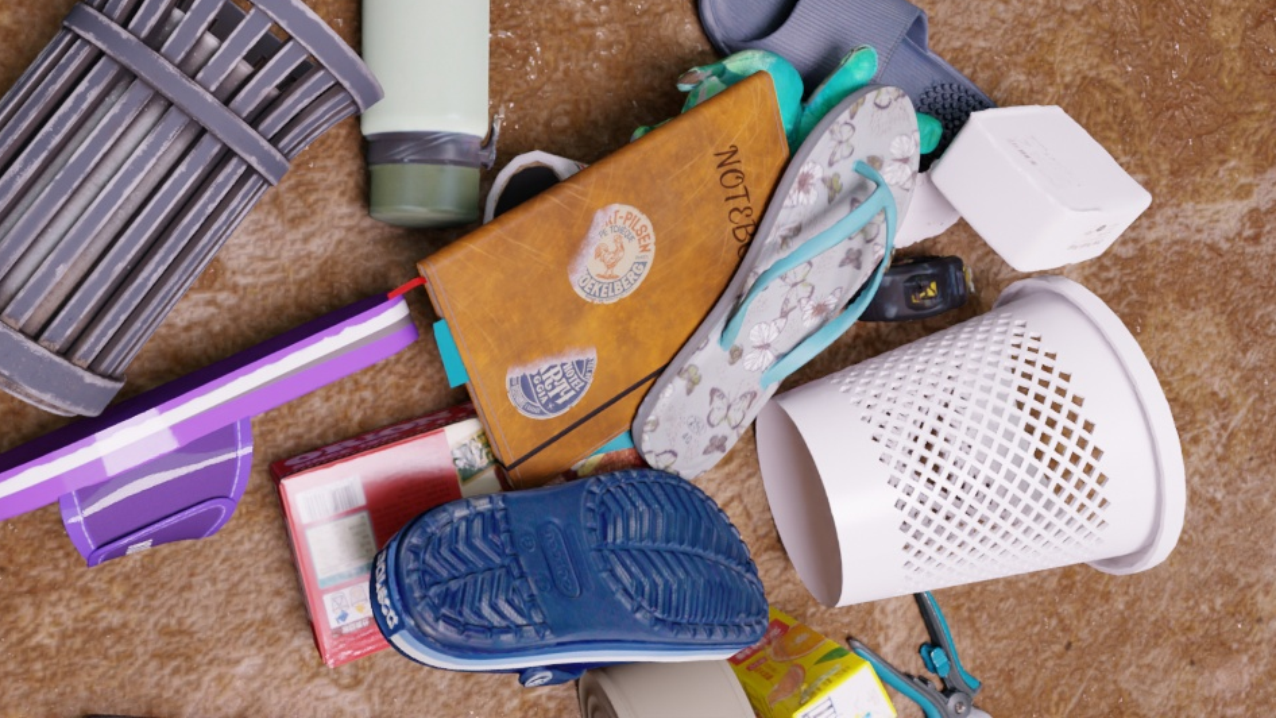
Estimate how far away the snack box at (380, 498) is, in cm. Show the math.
Opposite edges: (293, 553), (502, 488)
Real size ≈ 13.2 cm
Apparent size = sqrt((502 - 293)^2 + (553 - 488)^2) = 219 px
Focal length ≈ 1240 px
Distance from the camera = focal length * real size / apparent size = 1240 * 13.2 / 219 = 74.7 cm
